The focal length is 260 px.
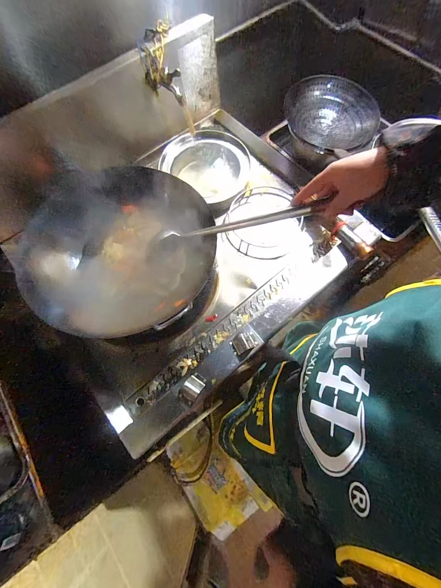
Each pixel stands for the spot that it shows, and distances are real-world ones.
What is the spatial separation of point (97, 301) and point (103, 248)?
0.511 ft

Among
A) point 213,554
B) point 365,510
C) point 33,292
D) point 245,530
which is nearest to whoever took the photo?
point 365,510

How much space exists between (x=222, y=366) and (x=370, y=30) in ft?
4.726

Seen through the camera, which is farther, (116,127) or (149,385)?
(116,127)

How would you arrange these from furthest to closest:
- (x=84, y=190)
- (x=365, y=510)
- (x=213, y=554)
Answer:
(x=213, y=554) > (x=84, y=190) > (x=365, y=510)

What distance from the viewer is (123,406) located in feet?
2.173

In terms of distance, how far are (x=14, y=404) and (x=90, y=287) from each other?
0.303 metres

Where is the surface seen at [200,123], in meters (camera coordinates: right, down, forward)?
(-0.077, -0.659, 1.002)

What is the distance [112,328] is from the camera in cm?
67.6

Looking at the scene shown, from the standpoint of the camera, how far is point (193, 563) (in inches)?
40.19

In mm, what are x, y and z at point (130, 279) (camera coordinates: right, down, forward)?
(-244, -40, 708)

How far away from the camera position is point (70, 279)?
0.658 meters

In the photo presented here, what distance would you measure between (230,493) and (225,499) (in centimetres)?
3.1

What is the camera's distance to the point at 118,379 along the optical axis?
0.687 m

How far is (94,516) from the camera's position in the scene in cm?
63.6

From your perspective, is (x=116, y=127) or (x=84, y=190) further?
(x=116, y=127)

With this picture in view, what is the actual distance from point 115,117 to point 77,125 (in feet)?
0.392

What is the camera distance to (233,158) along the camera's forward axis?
3.140ft

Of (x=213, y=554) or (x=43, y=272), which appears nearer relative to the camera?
(x=43, y=272)

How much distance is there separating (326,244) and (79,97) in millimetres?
856

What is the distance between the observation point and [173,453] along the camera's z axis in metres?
1.181

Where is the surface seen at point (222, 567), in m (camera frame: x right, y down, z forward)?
(0.009, 1.152, 1.095)

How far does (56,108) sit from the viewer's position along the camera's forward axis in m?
0.752
